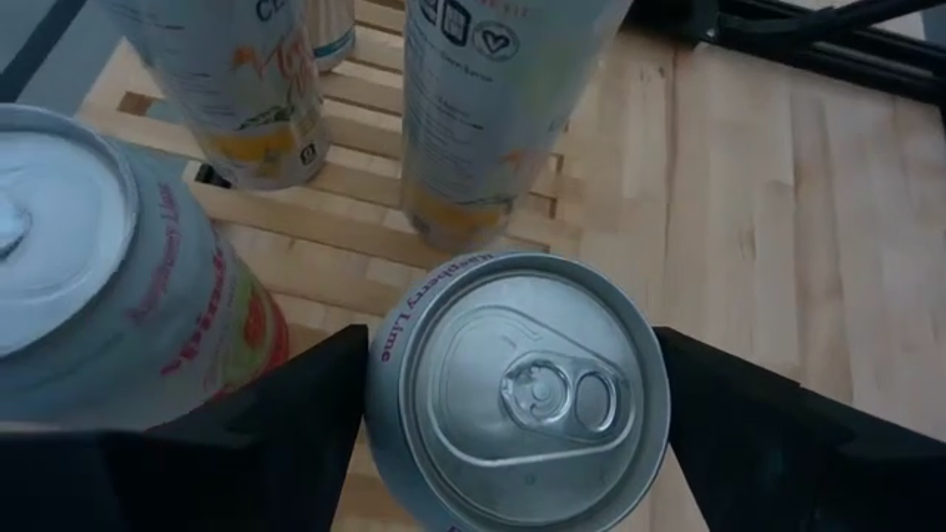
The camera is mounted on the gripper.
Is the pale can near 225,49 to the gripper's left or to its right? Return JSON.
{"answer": "left"}
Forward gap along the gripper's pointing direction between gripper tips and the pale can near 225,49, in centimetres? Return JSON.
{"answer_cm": 5.6}
